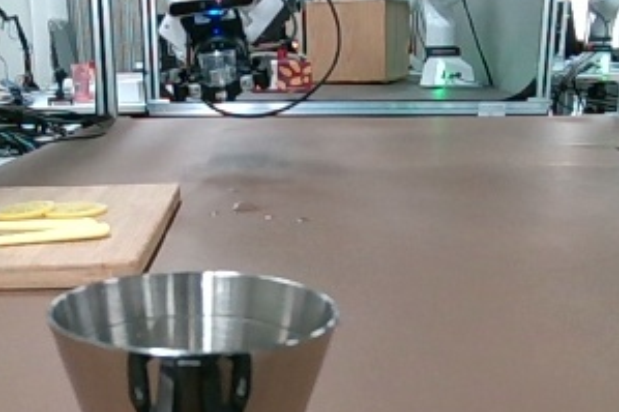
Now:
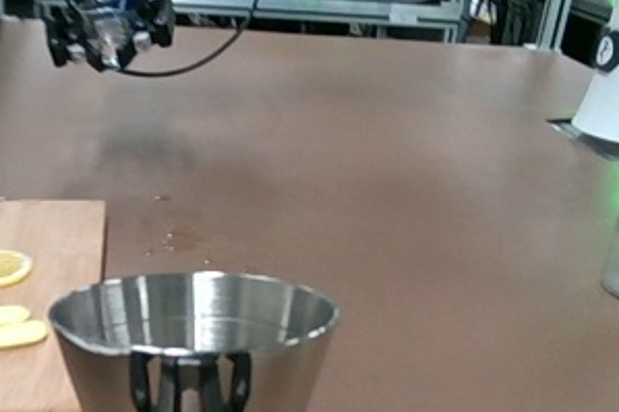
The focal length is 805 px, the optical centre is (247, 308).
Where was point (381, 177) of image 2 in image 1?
[442, 177]
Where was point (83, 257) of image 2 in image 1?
[153, 205]
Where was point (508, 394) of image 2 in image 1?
[534, 273]
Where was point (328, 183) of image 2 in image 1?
[389, 182]
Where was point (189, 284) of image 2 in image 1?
moved
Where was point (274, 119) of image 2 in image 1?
[348, 155]
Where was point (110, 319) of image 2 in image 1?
moved
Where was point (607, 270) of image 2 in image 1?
out of view
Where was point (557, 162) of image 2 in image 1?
out of view
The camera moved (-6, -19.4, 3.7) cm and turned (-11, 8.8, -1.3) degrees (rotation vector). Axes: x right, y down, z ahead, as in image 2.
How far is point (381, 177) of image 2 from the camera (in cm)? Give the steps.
Same point in image 1: (442, 177)
Lens distortion: small
With the camera's turn undone = (442, 177) rotated by (11, -8.8, 1.3) degrees = (326, 20)
Shift in y = 20 - 177 = -157 px
Pixels from centre = 20 - 308 = -288 px
Depth = (focal length × move down - pixels from centre × move ahead) / shift = (805 × (-19.4) - (-288) × 3.7) / (-157) = (-15617 - (-1065.6)) / (-157) = -14551.4 / (-157) = 92.7 cm
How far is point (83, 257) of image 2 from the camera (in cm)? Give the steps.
Same point in image 1: (153, 205)
Lens distortion: small
With the camera's turn undone = (153, 205) rotated by (11, -8.8, 1.3) degrees = (21, 32)
Shift in y = 32 - 257 = -225 px
Pixels from centre = 32 - 308 = -276 px
Depth = (focal length × move down - pixels from centre × move ahead) / shift = (805 × (-19.4) - (-276) × 3.7) / (-225) = (-15617 - (-1021.2)) / (-225) = -14595.8 / (-225) = 64.9 cm
